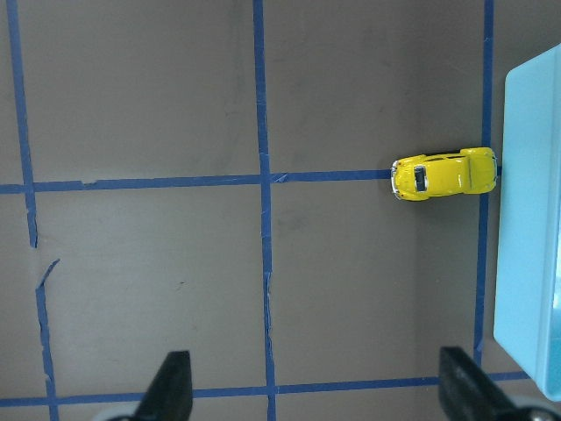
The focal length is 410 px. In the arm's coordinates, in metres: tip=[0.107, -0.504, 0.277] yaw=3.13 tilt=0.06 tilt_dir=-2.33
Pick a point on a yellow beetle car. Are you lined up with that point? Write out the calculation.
Yellow beetle car: at (422, 177)
Where the gripper would land: (283, 246)
Gap right in the picture ~ 0.137 m
Gap up in the picture ~ 0.072 m
Picture right, in the arm's axes = (cos(yaw), sin(yaw)) = (cos(3.13), sin(3.13)) = (-1.000, 0.012)
Picture up, in the arm's axes = (-sin(yaw), cos(yaw)) = (-0.012, -1.000)
Move = gap right * picture right + gap up * picture up = 0.137 * (-1.000, 0.012) + 0.072 * (-0.012, -1.000) = (-0.138, -0.070) m
New position = tip + move = (0.107, -0.504) + (-0.138, -0.070) = (-0.031, -0.574) m
Length of the move = sqrt((-0.138)**2 + (-0.070)**2) = 0.155 m
Lined up (within 0.02 m)? 0.155 >= 0.02, so no
